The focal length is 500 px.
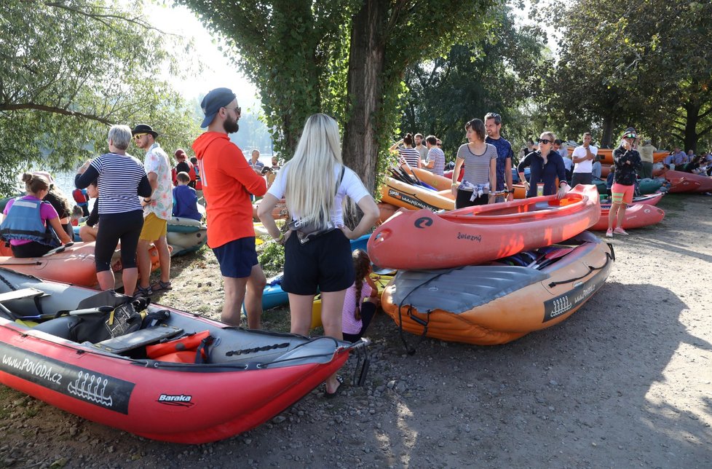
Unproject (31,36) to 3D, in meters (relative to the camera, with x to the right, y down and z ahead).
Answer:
(-6.39, -3.90, 9.91)

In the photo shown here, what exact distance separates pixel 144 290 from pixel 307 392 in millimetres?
3375

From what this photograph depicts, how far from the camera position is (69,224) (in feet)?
21.0

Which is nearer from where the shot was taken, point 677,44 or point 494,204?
point 494,204

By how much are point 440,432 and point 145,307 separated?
2265 millimetres

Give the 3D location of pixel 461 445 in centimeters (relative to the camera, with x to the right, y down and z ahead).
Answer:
(63, 126, 301)

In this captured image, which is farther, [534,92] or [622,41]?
[534,92]

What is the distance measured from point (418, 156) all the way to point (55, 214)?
25.9ft

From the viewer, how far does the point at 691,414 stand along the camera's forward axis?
10.7 feet

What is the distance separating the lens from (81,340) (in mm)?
3635

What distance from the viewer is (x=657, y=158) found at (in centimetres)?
1684

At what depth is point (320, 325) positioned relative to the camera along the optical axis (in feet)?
15.3

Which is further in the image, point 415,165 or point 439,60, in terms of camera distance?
point 439,60

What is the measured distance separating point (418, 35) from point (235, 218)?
3.85 m

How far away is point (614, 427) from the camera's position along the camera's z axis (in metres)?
3.14

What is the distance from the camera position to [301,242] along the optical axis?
3.04 m

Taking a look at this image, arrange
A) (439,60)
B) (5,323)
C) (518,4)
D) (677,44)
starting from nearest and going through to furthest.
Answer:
(5,323) < (518,4) < (677,44) < (439,60)

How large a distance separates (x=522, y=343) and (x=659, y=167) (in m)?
13.4

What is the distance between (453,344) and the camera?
426 cm

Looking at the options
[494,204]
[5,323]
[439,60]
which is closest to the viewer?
[5,323]

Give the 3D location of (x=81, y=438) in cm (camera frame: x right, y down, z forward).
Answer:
(-167, 124, 306)

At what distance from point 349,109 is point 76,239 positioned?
4.64 metres

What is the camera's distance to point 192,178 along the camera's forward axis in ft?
38.9
